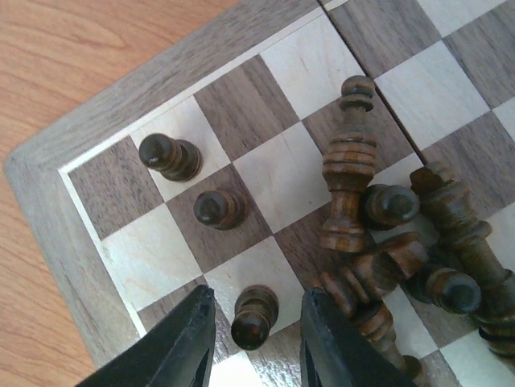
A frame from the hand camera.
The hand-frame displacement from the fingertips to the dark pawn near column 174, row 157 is 2.7 centimeters left, 3.8 centimeters up and 2.1 centimeters forward.
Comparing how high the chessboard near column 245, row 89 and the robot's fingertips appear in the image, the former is higher.
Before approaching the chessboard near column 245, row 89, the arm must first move 0.7 centimeters left and 5.2 centimeters up.
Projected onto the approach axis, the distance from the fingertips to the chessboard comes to 5.4 centimeters.
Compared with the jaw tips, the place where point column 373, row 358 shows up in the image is lower.
